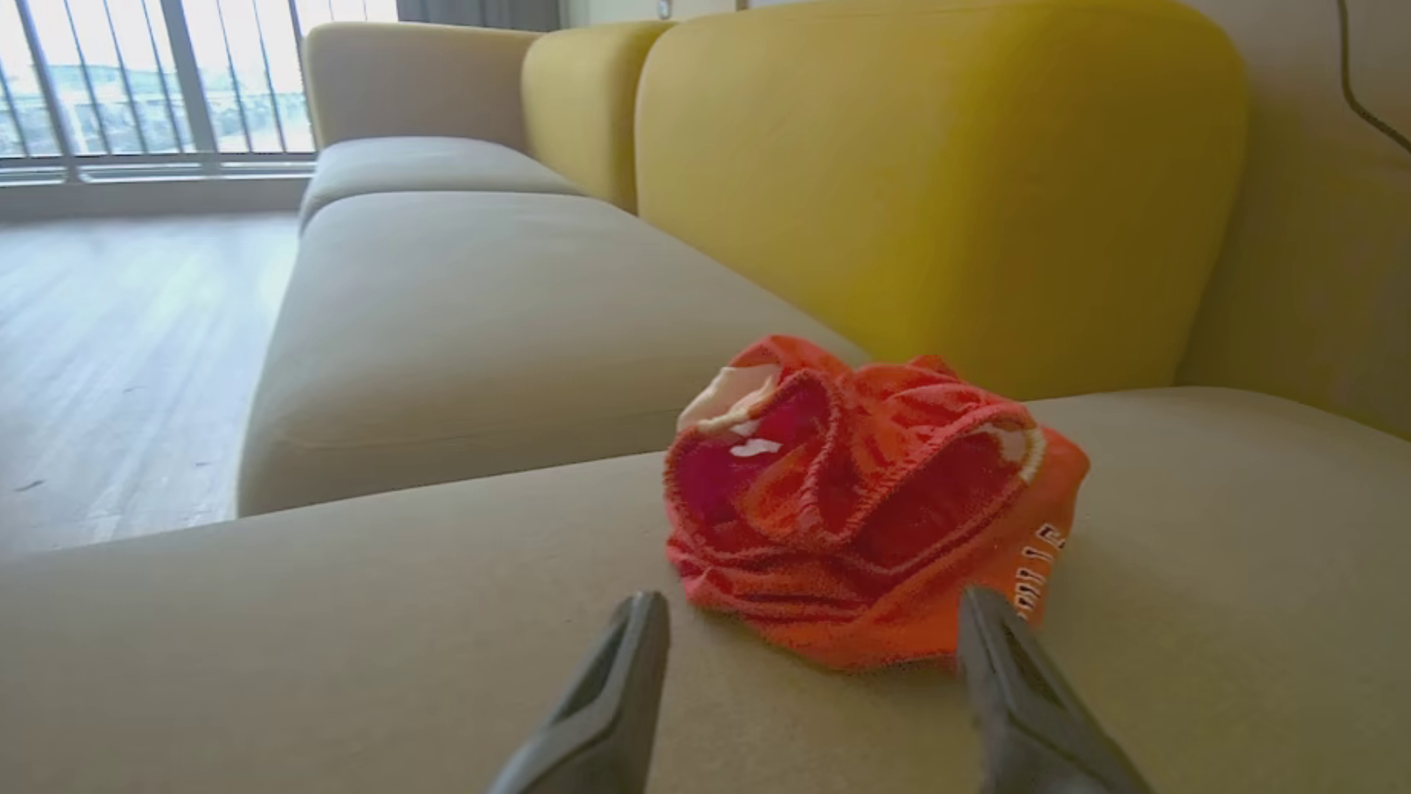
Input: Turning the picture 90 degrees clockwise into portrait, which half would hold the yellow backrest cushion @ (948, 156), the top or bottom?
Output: Bottom.
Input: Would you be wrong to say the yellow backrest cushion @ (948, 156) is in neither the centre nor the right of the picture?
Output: Yes.
